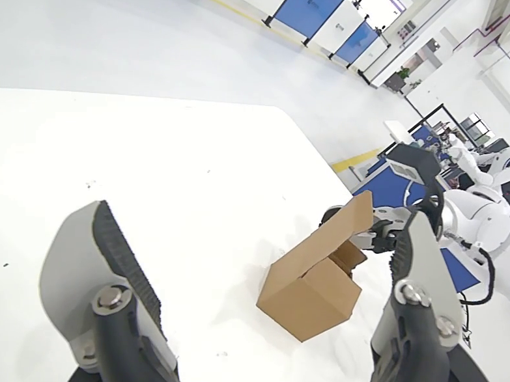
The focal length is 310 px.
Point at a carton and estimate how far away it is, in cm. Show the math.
Pixel: (309, 292)
Endpoints: (304, 239), (356, 302)
Size in pixels = √((356 − 304)² + (302 − 239)²) = 82 px
Real size ≈ 9.7 cm
Depth = focal length × real size / size in pixels = 310 × 9.7 / 82 = 36.7 cm
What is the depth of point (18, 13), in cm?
131.6
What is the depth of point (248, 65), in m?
2.917
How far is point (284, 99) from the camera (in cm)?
305.7
